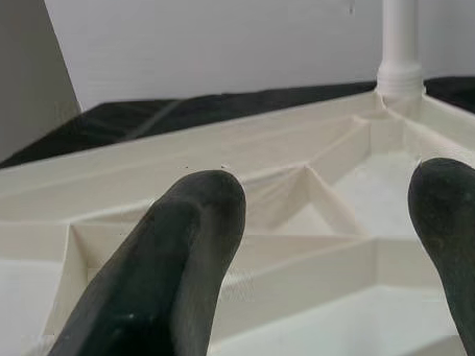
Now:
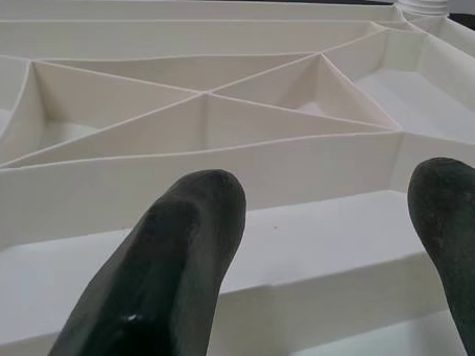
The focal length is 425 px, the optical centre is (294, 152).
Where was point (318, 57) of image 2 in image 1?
[305, 169]
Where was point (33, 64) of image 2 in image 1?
[72, 226]
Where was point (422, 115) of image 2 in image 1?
hidden
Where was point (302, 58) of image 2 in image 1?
[291, 173]
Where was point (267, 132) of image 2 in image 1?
[265, 252]
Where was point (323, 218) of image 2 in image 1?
[319, 325]
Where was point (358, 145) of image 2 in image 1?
[340, 254]
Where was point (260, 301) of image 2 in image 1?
out of view
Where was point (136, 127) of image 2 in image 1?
hidden
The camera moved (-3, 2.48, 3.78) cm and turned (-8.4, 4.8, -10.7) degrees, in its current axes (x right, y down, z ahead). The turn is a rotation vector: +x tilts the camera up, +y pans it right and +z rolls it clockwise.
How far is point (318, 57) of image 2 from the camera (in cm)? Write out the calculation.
Match in image 1: (305, 169)
Lens distortion: small
With the camera's turn undone = (305, 169) rotated by (8.4, -4.8, 10.7) degrees = (272, 105)
Disparity in y = 105 - 57 = 48 px
Pixels from centre = 105 - 152 = -47 px
Depth = (focal length * move down - pixels from centre * move ahead) / disparity = (425 * 2.48 - (-47) * 3.78) / 48 = (1054 - (-177.66)) / 48 = 1231.66 / 48 = 25.7 cm
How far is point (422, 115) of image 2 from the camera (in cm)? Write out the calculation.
Match in image 1: hidden, so can't triangulate
Depth ~ 26.7 cm
